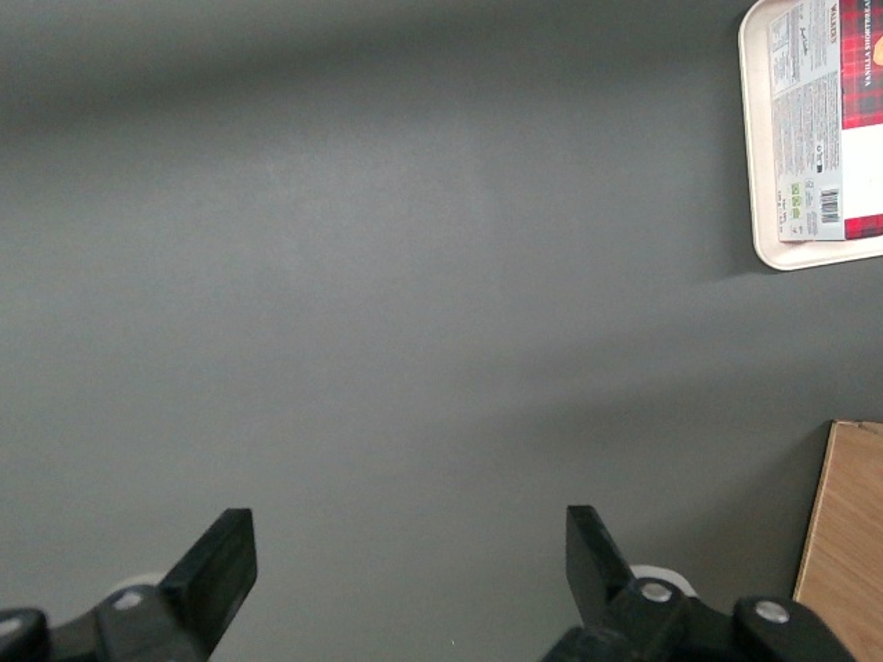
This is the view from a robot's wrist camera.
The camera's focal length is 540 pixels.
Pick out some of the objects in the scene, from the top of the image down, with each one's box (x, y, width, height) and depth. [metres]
red plaid food box: [768, 0, 115, 241]; 0.422 m
white plastic tray: [740, 0, 143, 270]; 0.493 m

